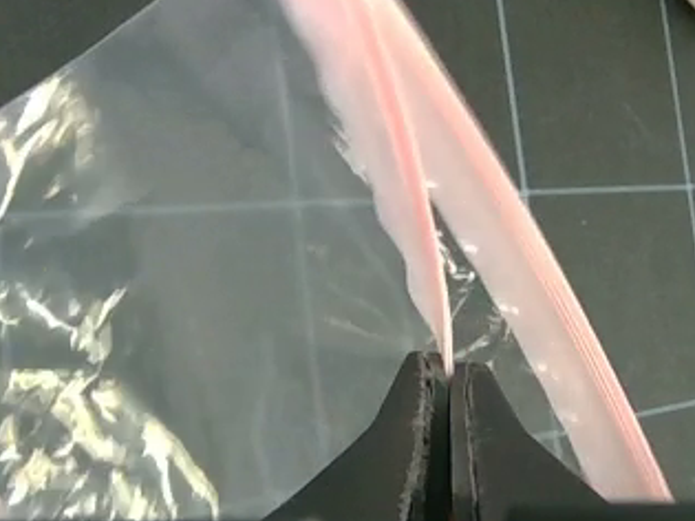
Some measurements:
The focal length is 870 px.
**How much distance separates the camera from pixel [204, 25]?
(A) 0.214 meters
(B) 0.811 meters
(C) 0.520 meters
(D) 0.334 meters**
D

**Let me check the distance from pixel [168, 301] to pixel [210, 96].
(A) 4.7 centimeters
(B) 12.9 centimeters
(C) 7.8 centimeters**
C

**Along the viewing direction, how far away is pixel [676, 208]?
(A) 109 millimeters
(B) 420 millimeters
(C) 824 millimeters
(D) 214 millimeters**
B

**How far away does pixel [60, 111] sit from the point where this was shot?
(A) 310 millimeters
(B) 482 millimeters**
A

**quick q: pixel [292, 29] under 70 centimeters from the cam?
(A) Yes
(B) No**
A

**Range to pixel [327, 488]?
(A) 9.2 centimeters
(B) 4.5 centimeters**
A

